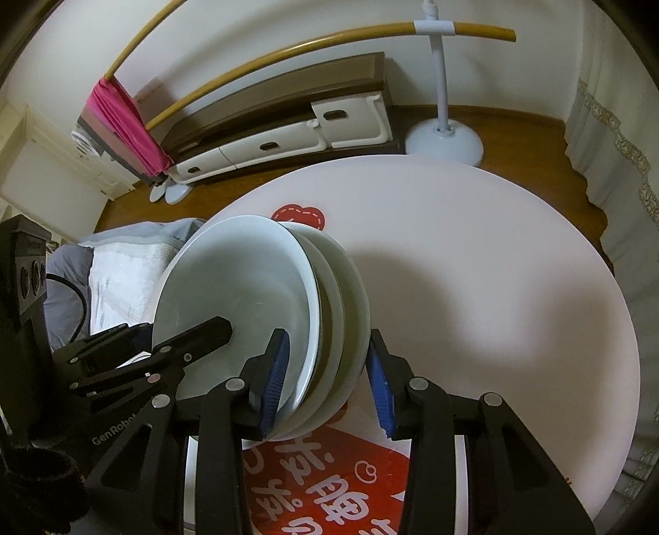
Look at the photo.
### Along the camera's optical axis, how much farther is the wood floor at (515, 124) than the point at (128, 319)?
About 256 mm.

### Along the camera's optical axis, how much farther is the white stand at (443, 138) than the point at (490, 285)?
About 754 mm.

### Along the camera's optical axis, how much farther is the point at (319, 73) than the point at (337, 240)?
About 657 mm.

### Along the camera's optical axis, how much farther is the point at (366, 145) than the point at (363, 296)?
About 902 mm.

